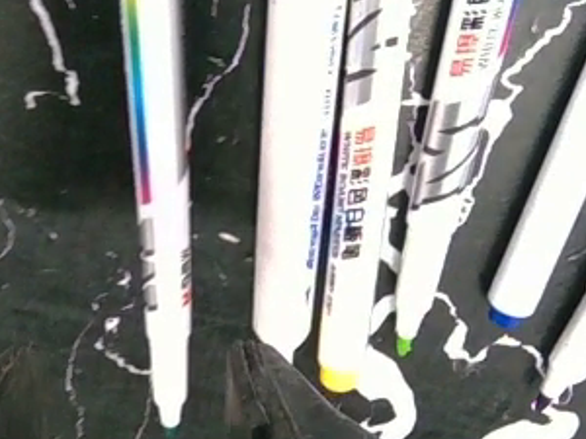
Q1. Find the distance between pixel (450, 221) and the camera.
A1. That's 171 millimeters.

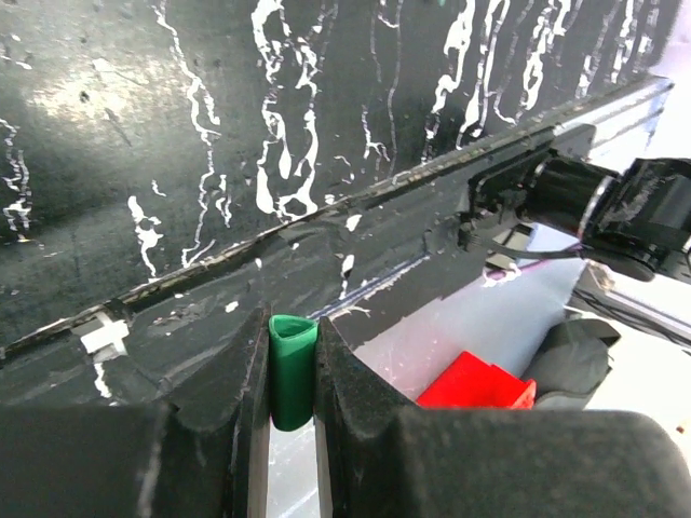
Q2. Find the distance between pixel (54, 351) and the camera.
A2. That's 196 millimeters.

